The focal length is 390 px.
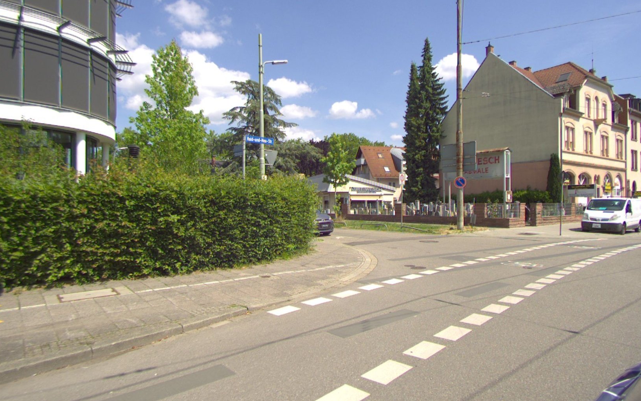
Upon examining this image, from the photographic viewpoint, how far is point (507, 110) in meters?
38.2

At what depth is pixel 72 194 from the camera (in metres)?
6.56

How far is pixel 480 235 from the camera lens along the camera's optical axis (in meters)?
17.7

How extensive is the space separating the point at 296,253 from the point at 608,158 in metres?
42.7

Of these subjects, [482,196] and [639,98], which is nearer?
[482,196]

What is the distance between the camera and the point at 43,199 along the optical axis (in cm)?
626

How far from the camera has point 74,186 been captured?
22.0 ft

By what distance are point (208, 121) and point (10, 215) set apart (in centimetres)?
1424

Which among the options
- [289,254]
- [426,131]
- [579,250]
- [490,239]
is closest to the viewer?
[289,254]

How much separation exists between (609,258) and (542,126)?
94.8ft

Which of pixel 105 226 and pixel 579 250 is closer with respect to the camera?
pixel 105 226

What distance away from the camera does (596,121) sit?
128 ft

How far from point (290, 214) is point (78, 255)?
5.01 m

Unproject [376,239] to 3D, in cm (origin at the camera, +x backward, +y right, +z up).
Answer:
(-1569, 223, -151)

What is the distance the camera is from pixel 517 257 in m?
10.9

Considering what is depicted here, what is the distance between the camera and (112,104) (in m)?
16.2

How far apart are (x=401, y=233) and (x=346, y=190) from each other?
60.0 ft

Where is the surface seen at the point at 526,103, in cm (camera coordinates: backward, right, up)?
(-3685, 1903, 859)

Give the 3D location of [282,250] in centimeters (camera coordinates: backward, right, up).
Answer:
(-1002, -99, -123)

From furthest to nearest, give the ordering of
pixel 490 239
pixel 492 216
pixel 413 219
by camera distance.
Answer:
1. pixel 413 219
2. pixel 492 216
3. pixel 490 239

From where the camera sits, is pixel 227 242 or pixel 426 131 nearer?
pixel 227 242

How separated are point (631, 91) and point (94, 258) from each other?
56536mm

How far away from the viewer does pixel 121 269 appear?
7.22 meters
